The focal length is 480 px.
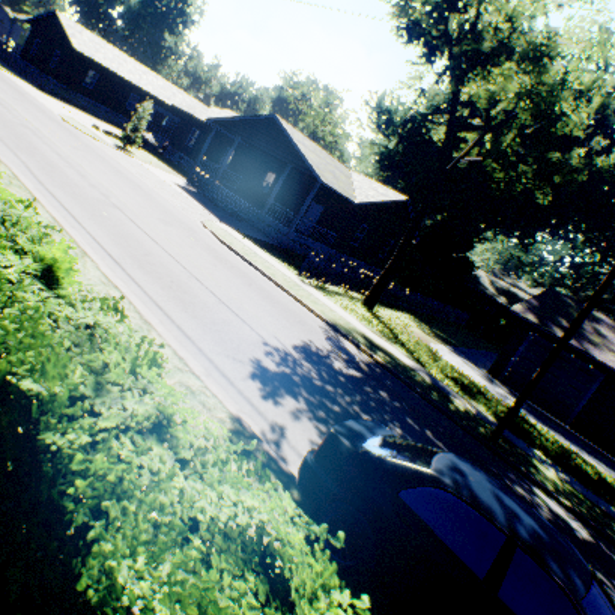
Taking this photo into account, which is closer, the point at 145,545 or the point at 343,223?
the point at 145,545

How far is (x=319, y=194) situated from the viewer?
33216mm

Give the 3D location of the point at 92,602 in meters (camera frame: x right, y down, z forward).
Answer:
(-0.98, 1.31, 2.22)

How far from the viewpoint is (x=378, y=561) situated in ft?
18.4

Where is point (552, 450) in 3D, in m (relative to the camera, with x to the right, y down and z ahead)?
(8.21, 4.72, 18.36)

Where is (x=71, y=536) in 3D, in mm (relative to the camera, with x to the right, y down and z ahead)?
(-1257, 1197, 2553)

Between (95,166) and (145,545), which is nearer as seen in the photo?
(145,545)

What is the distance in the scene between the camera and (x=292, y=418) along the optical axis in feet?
28.6

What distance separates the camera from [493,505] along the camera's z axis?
18.5 ft

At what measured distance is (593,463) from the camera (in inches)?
808

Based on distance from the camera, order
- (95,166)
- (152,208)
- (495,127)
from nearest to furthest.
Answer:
(152,208) < (95,166) < (495,127)

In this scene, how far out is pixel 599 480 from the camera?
1802cm

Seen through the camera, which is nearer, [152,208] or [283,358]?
[283,358]

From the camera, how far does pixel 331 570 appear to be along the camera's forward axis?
9.12 feet

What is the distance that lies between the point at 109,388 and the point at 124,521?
37.6 inches

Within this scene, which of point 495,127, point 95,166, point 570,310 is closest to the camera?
point 95,166

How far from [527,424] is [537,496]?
7.67 m

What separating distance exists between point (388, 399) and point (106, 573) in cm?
1102

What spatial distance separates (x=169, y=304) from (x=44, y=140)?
43.7ft

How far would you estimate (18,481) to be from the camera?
10.3 feet

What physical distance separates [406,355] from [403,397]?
514cm

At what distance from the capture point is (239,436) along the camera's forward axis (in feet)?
22.7

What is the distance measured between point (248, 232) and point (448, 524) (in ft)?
74.5
